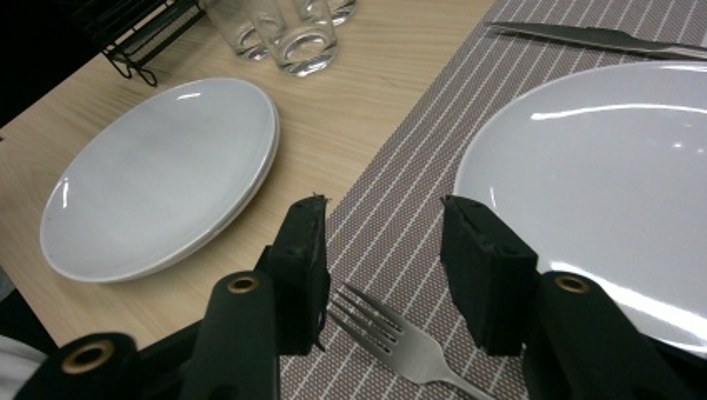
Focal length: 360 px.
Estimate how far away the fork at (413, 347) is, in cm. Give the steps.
True size ≈ 2.4 cm
Edges: (396, 373), (425, 331)
Apparent size = √((425 - 396)² + (373 - 331)²) = 51 px
Distance = focal length · true size / apparent size = 360 · 2.4 / 51 = 16.9 cm
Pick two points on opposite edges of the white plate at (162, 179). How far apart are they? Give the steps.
True size ≈ 19.5 cm
Edges: (54, 266), (266, 96)
Apparent size = √((266 - 54)² + (266 - 96)²) = 272 px
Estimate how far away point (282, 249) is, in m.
0.07
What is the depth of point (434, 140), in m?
0.25
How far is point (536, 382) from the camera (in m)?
0.07
